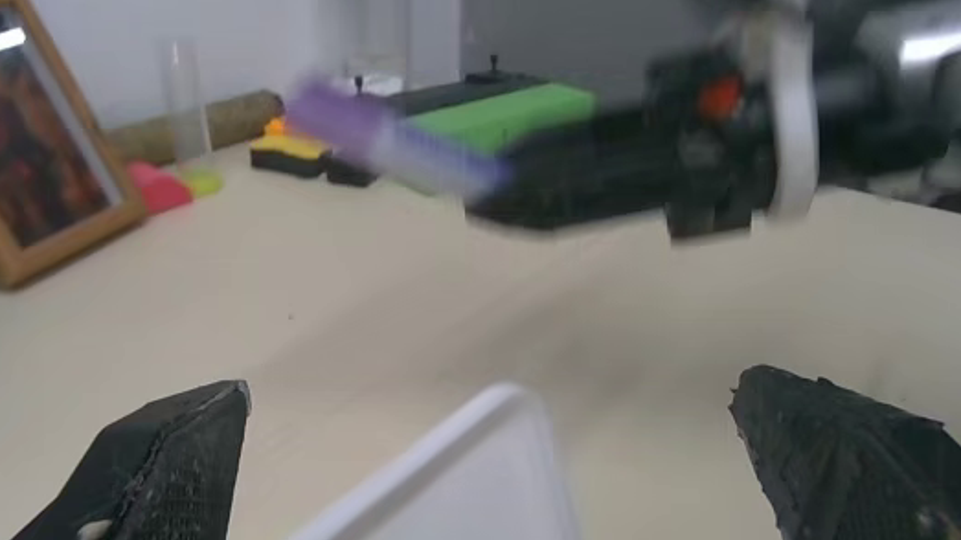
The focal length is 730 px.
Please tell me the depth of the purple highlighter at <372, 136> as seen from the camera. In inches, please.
Roughly 9.9 in.
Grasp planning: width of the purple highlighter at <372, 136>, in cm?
2.0 cm wide.
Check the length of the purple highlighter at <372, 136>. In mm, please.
Around 77 mm, longest side.
